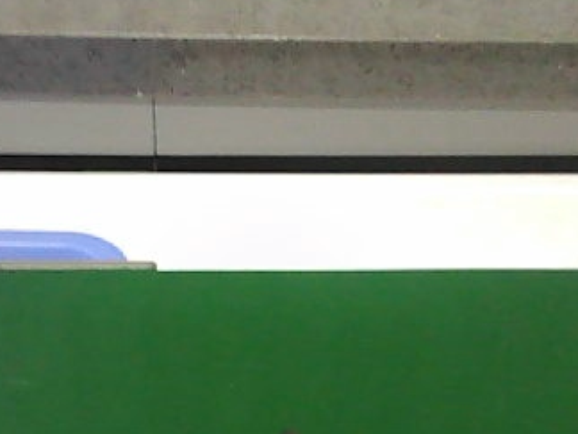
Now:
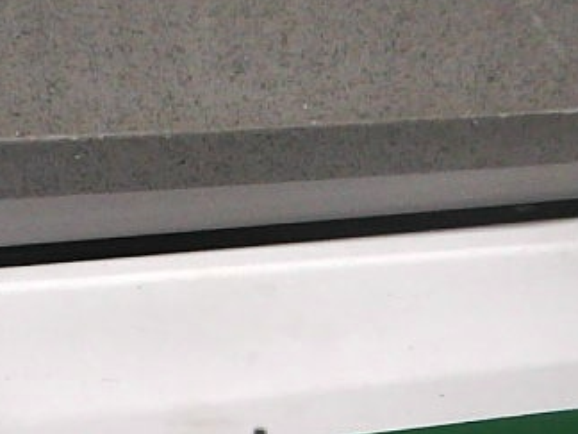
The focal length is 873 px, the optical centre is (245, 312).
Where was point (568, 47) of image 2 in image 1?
out of view
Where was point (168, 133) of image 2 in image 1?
[359, 39]
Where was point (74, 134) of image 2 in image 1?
[275, 36]
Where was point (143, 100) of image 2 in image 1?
[337, 17]
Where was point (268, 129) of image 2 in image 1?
[452, 41]
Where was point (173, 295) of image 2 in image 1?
[348, 201]
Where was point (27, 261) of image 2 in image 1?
[215, 172]
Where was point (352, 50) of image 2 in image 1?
out of view
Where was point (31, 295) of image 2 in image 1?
[218, 192]
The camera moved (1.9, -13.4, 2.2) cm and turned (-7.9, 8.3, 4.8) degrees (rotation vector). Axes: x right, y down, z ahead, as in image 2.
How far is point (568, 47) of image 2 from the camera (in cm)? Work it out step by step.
Same point in image 1: out of view, so can't triangulate
Estimated depth ≈ 53.0 cm
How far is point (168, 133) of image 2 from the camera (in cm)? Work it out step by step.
Same point in image 1: (359, 39)
Lens distortion: small
With the camera's turn undone = (359, 39) rotated by (7.9, -8.3, -4.8) degrees = (205, -101)
Disparity in y = -101 - 133 = -234 px
Pixels from centre = -101 - 312 = -413 px
Depth = (focal length × move down - pixels from centre × move ahead) / disparity = (873 × (-13.4) - (-413) × 2.2) / (-234) = (-11698.2 - (-908.6)) / (-234) = -10789.6 / (-234) = 46.1 cm
